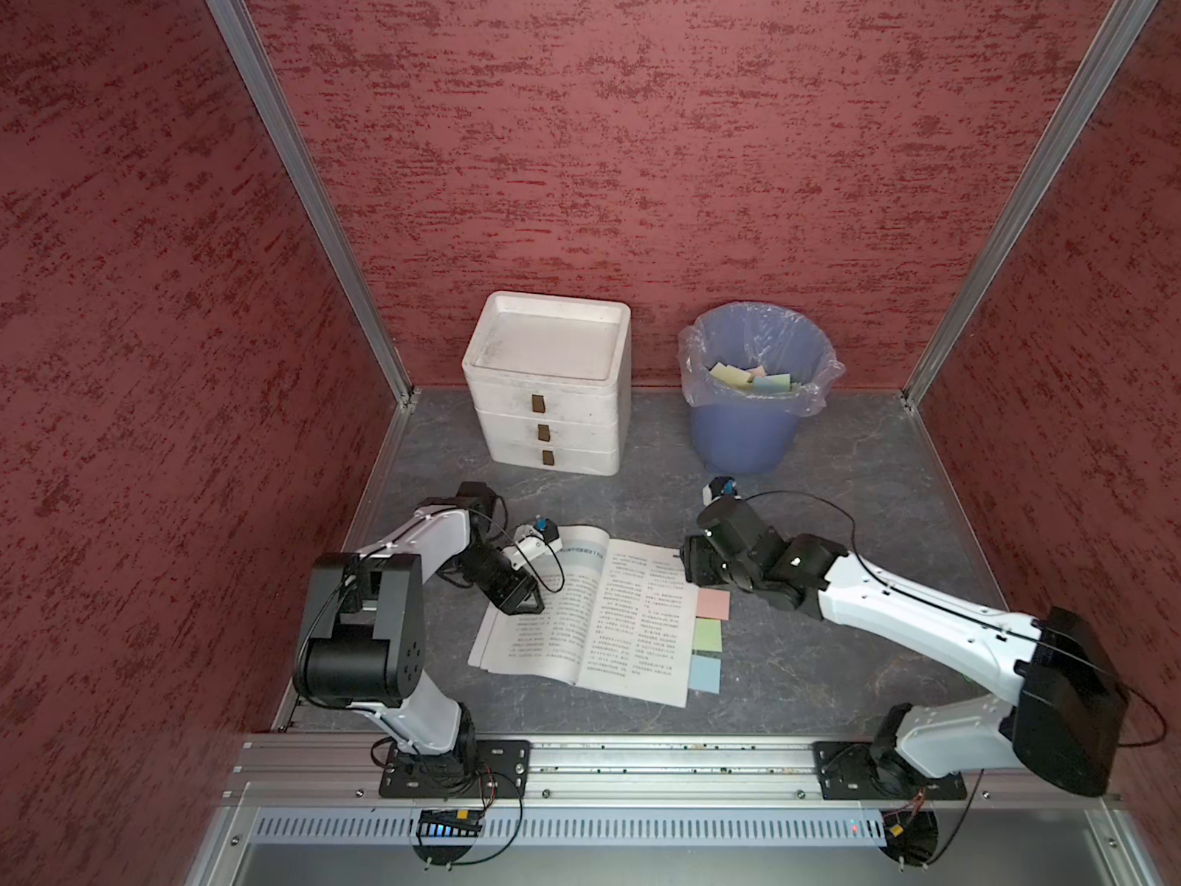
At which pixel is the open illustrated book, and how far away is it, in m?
(618, 618), 0.885 m
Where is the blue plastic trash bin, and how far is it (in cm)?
(750, 396), 84.6 cm
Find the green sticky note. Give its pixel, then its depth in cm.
(707, 636), 87.8 cm
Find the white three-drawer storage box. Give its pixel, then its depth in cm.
(552, 390), 91.1 cm
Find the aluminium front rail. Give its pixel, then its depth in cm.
(579, 769), 76.7 cm
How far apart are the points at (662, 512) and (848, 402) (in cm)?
52.4
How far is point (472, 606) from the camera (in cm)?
91.2
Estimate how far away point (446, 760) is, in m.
0.637
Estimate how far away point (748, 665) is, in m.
0.852
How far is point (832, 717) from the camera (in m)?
0.804
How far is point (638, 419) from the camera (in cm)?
118.7
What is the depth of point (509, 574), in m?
0.807
